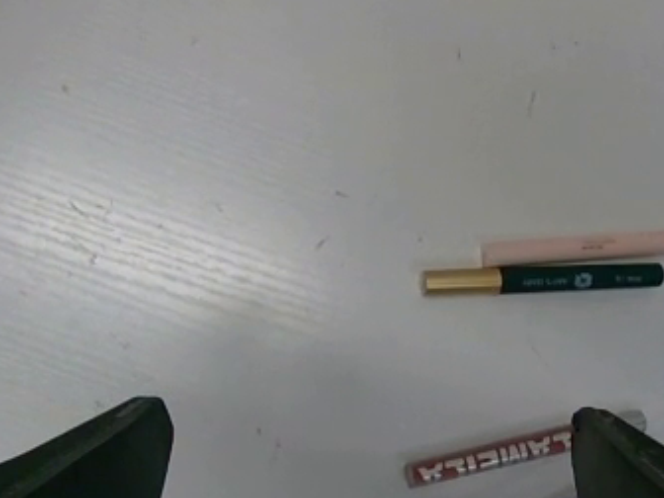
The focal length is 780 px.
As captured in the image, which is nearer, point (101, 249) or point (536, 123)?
point (101, 249)

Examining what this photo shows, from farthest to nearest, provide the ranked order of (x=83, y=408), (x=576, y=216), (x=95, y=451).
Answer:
(x=576, y=216) → (x=83, y=408) → (x=95, y=451)

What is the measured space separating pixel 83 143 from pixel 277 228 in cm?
9.8

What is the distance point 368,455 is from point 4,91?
244 millimetres

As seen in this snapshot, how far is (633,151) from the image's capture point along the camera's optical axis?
1.364 feet

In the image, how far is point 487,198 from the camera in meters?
0.404

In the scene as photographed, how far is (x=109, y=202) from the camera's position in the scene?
382mm

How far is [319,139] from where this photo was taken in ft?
1.301

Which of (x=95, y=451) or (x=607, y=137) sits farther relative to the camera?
(x=607, y=137)

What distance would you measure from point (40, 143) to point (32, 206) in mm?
30

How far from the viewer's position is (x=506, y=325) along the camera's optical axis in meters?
0.399

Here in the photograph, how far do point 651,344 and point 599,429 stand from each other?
0.309 meters

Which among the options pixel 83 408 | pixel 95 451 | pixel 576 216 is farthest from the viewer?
pixel 576 216

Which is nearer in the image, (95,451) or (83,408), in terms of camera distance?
(95,451)

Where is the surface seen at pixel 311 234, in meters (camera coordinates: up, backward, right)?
(0.007, -0.392, -0.010)

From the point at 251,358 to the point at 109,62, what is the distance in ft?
0.512

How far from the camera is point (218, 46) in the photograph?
1.296 ft

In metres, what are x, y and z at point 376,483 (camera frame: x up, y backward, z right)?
(-0.119, -0.384, 0.023)

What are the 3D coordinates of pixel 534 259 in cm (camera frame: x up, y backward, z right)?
(-0.6, -39.6, 10.5)

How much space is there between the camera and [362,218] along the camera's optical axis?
15.57 inches

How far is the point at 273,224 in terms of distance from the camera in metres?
0.390

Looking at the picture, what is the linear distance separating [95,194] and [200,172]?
0.050 meters

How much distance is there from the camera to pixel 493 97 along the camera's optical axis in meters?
0.409
